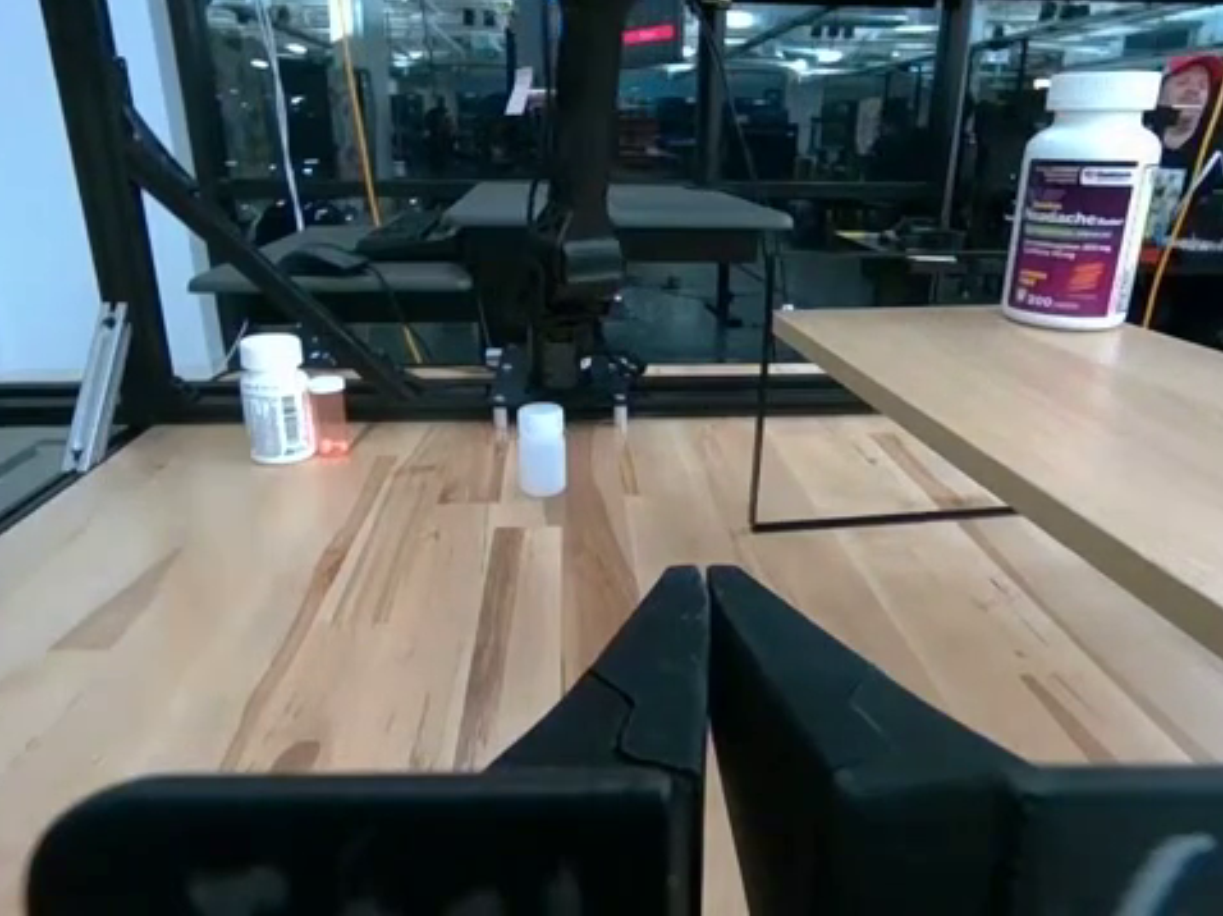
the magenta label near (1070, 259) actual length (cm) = 7.7
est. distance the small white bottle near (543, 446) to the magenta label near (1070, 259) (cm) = 34.5
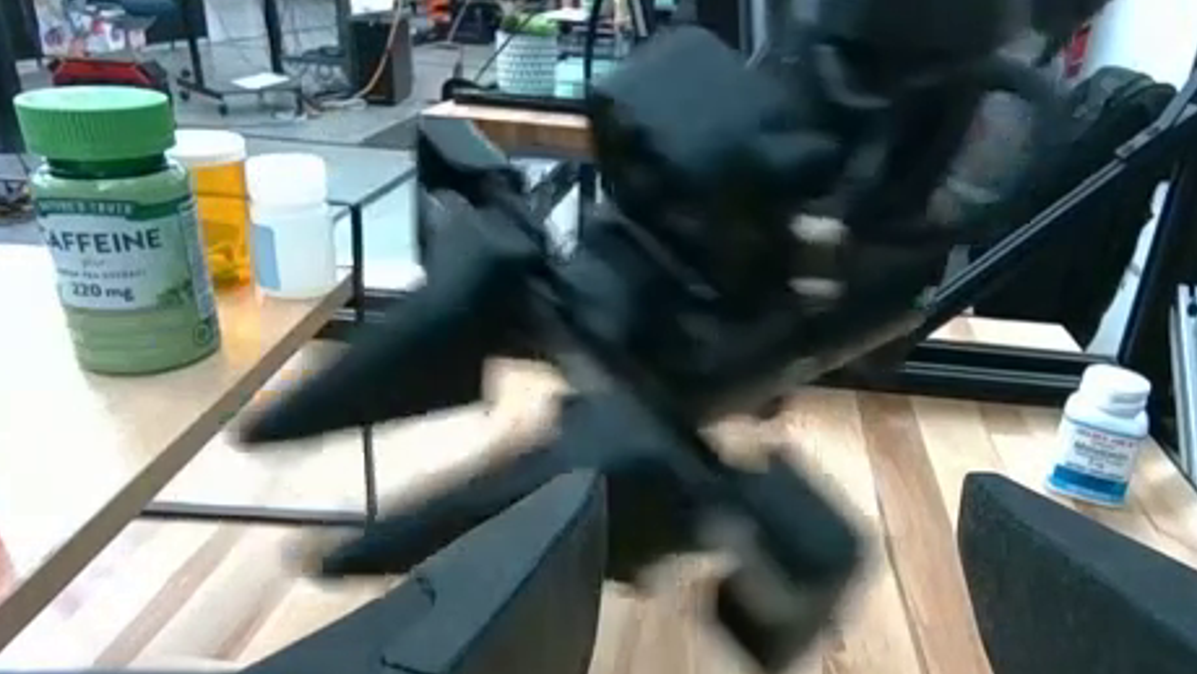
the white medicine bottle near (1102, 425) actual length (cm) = 9.4
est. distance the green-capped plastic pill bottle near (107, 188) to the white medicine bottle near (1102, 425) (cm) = 55.0
